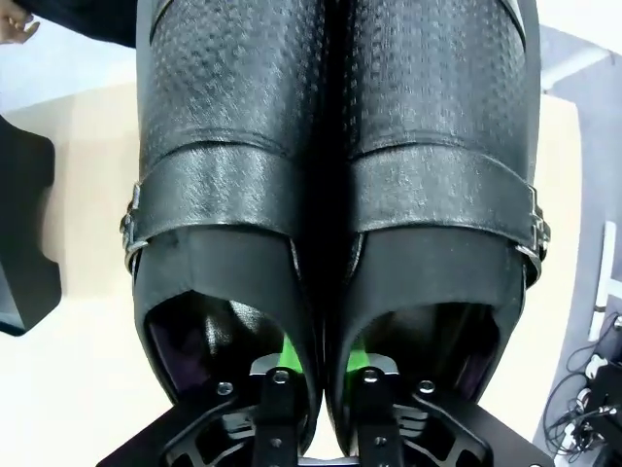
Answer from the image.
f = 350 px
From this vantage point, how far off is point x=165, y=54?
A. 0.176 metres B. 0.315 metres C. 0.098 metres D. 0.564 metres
C
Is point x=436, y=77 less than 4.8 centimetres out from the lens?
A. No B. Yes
A
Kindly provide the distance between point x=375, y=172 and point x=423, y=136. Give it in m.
0.016 metres
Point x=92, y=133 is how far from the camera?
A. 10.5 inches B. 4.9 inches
A
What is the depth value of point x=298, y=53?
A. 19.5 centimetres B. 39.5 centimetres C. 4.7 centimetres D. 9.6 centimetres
D
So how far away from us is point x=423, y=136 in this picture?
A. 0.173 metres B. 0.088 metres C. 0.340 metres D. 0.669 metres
B
